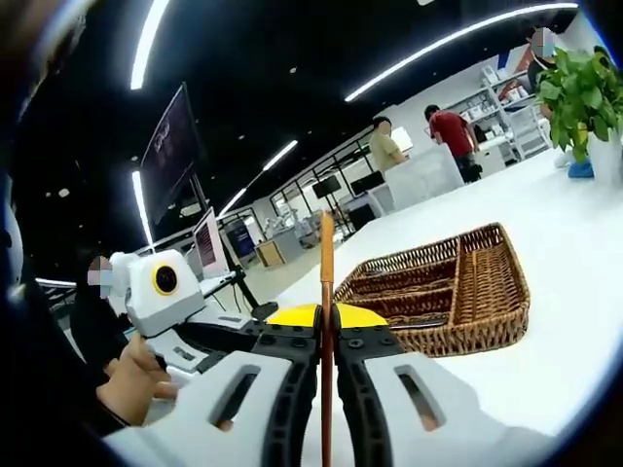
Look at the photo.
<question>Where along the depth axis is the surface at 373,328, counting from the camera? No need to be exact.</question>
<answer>8 cm</answer>
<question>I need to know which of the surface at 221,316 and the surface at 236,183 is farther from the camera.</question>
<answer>the surface at 236,183</answer>
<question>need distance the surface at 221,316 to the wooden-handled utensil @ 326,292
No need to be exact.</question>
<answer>11 cm</answer>
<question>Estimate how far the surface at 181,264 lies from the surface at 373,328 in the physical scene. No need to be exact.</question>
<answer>17 cm</answer>
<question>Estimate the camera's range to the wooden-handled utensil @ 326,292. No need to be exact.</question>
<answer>12 cm</answer>
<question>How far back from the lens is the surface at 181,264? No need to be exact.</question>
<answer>15 cm</answer>
